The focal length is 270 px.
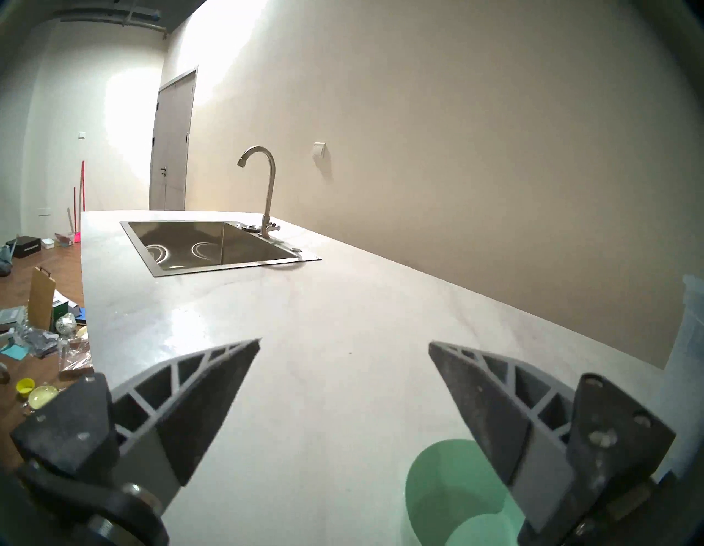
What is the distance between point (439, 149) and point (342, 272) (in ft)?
2.346

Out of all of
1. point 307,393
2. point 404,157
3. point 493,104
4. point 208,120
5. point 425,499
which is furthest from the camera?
point 208,120

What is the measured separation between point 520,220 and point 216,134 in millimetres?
2339

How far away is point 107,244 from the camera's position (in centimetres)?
57.4

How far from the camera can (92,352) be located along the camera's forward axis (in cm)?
25.4

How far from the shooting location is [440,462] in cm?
19.4

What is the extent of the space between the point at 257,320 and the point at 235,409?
0.584 feet

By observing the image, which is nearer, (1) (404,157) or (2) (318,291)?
(2) (318,291)

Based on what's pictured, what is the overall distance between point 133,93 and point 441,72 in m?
4.062

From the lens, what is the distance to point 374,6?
1108mm

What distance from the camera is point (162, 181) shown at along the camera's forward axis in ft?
10.059

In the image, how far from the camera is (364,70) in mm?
1207

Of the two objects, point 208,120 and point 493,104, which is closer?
point 493,104

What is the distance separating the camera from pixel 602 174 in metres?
0.714

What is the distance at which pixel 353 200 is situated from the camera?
4.403 ft

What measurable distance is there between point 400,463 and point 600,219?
0.995 m

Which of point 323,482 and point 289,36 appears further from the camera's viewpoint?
point 289,36

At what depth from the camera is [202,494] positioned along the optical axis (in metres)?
0.160

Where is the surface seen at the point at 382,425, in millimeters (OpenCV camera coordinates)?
(36, 158, 261)

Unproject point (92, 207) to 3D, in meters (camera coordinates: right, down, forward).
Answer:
(-3.358, -0.828, 2.951)

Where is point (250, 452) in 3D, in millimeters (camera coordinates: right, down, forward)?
(-81, 152, 204)

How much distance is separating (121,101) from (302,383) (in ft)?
14.779

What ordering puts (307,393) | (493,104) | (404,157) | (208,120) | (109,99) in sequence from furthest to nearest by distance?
1. (109,99)
2. (208,120)
3. (404,157)
4. (493,104)
5. (307,393)
